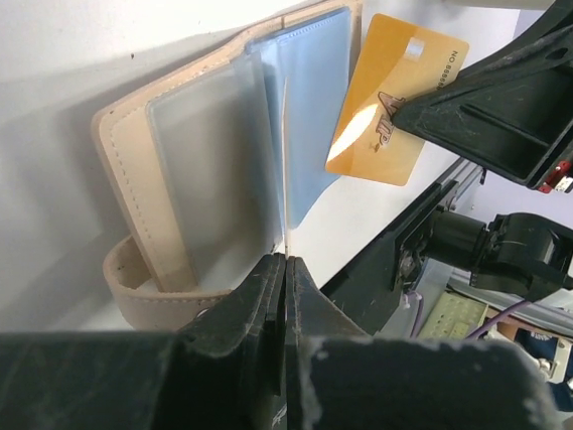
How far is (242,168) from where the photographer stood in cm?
16.9

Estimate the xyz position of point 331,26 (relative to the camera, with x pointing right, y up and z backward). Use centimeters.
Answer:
(2.1, 8.8, -18.2)

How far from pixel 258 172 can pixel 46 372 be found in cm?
15.1

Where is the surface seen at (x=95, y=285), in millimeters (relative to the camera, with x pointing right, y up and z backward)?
(-65, -24, -134)

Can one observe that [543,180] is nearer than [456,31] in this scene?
Yes

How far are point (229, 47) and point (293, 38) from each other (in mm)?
34

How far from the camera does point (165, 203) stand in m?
0.134

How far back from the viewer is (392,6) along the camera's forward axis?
0.240 meters

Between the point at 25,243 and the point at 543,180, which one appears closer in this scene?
the point at 25,243

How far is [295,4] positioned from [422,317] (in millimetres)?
595

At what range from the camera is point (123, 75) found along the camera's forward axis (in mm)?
120

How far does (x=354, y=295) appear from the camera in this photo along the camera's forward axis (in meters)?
0.350

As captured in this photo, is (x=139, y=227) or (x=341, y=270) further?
(x=341, y=270)

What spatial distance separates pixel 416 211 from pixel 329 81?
0.858 feet

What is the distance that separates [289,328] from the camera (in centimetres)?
7.9

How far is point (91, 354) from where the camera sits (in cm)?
3.3

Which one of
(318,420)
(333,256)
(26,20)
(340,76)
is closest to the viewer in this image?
(318,420)

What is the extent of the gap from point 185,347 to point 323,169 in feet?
0.618

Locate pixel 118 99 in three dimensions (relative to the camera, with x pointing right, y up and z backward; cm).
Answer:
(-5.1, 3.5, -12.0)

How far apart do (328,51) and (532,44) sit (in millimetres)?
109

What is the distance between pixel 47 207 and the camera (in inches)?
4.48

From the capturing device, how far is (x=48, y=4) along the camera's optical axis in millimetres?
99

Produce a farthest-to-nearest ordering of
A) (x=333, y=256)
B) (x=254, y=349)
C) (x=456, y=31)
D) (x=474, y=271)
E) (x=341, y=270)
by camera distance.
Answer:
(x=474, y=271) → (x=456, y=31) → (x=341, y=270) → (x=333, y=256) → (x=254, y=349)
